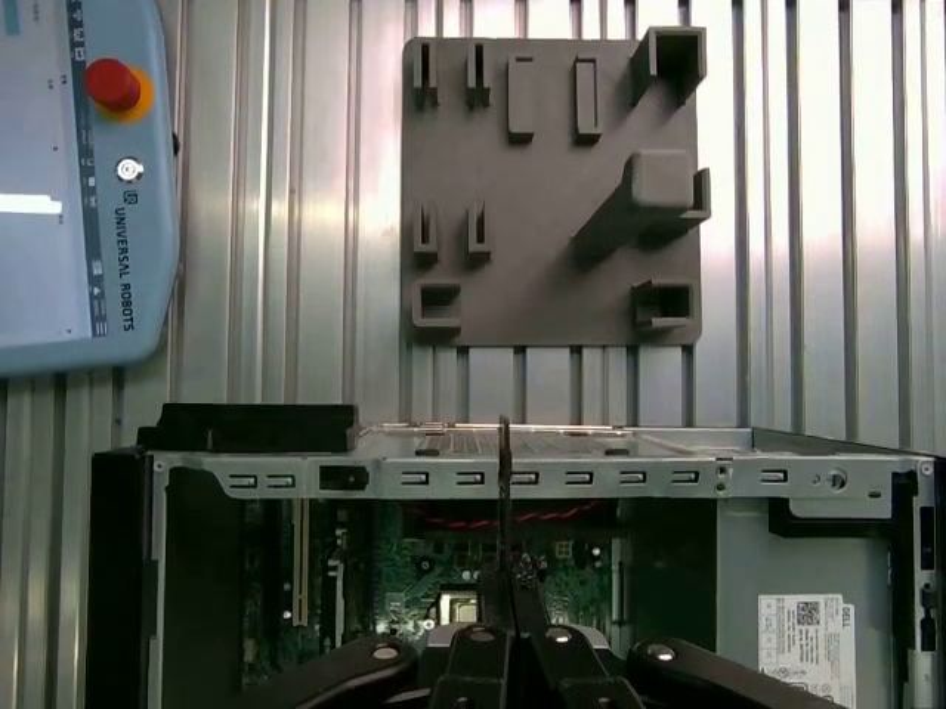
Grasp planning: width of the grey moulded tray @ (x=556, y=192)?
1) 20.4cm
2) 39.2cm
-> 1) 20.4cm
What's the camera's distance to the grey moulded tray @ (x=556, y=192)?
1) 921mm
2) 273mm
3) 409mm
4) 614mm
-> 3) 409mm
